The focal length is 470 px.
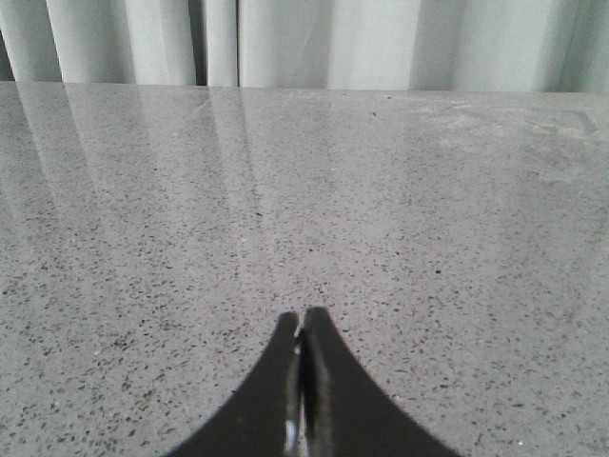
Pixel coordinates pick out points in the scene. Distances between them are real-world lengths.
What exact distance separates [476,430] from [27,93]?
2.165ft

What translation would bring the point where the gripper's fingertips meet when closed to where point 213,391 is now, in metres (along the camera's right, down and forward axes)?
(-0.039, 0.040, 0.077)

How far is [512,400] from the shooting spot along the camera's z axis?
18.9 centimetres

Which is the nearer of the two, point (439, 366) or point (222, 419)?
point (222, 419)

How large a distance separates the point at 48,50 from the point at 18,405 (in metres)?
0.647

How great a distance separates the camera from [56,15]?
0.632m

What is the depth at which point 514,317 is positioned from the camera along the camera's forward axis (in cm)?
23.2

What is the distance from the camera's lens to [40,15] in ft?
2.184

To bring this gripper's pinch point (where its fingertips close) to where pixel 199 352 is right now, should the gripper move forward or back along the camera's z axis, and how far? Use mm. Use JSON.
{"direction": "forward", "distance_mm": 96}

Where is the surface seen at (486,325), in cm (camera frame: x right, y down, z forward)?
(8.9, 5.2, 22.7)

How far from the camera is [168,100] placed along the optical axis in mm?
592

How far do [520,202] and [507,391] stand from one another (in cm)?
18.4

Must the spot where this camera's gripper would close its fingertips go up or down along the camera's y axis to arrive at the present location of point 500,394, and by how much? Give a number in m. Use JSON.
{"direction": "down", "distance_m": 0.040}

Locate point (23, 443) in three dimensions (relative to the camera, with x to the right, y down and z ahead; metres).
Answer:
(-0.103, 0.083, 0.174)

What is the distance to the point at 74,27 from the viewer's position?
64.0 cm

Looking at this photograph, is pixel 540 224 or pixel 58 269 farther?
pixel 540 224

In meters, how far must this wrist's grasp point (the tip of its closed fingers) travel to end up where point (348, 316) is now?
0.119

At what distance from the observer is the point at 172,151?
0.437 metres

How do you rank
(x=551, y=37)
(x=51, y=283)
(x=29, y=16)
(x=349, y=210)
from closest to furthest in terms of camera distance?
(x=51, y=283)
(x=349, y=210)
(x=551, y=37)
(x=29, y=16)

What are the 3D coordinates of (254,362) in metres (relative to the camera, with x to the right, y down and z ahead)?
(-0.021, 0.064, 0.207)

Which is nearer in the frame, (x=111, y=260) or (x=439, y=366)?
(x=439, y=366)

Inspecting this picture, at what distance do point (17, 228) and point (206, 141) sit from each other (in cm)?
19.4

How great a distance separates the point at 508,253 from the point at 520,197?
0.085 metres

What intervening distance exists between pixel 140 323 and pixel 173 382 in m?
0.044

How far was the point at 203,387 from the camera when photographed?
0.196 metres

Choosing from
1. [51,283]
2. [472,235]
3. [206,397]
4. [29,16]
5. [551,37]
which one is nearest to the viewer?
[206,397]

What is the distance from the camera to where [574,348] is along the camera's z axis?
8.40 inches
